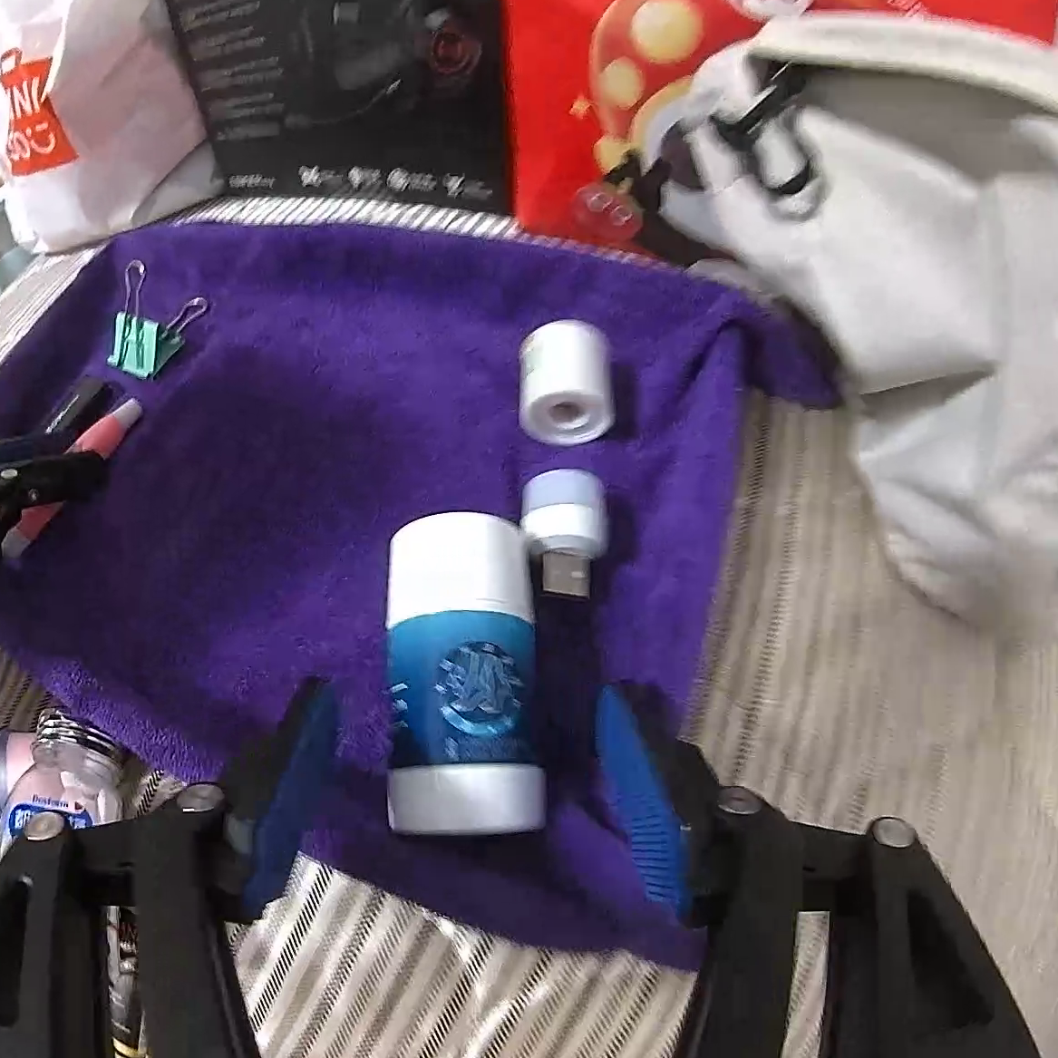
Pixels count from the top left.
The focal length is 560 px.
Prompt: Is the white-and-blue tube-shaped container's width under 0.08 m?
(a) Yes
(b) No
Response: (a)

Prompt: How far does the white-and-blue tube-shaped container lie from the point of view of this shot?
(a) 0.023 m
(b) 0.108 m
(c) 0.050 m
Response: (b)

